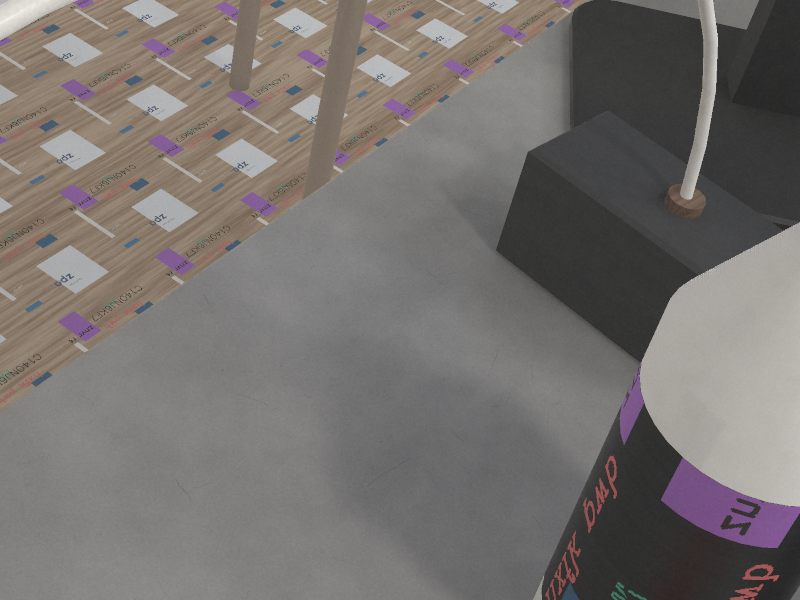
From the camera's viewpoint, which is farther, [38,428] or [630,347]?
[630,347]

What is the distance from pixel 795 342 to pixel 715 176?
0.32 meters

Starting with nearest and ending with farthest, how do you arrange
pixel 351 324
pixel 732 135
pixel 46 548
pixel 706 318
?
pixel 706 318, pixel 46 548, pixel 351 324, pixel 732 135

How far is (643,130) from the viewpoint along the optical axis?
0.66 meters

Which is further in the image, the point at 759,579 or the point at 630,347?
the point at 630,347

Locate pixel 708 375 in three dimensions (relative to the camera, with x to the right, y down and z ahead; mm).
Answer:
(78, 19, 344)

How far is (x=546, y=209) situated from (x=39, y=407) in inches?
8.44

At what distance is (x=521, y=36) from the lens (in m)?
2.11

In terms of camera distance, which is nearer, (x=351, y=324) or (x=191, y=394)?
(x=191, y=394)

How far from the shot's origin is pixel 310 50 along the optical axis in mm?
1966

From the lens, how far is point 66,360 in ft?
4.76

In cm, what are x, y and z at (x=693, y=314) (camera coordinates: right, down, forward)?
(7.6, 0.4, 35.4)

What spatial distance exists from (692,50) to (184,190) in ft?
3.45

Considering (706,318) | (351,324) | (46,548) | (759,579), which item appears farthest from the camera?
(351,324)

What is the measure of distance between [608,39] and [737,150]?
9.9 cm

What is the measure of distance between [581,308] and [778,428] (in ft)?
0.75

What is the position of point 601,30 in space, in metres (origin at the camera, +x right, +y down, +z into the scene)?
(0.106, -0.142, 0.720)

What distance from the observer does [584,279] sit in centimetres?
55.5

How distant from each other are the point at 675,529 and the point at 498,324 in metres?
0.20

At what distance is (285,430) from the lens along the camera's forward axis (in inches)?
19.35

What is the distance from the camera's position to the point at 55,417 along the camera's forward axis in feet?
1.56

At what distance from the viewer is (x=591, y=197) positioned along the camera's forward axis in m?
0.54

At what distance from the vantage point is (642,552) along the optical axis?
15.03 inches
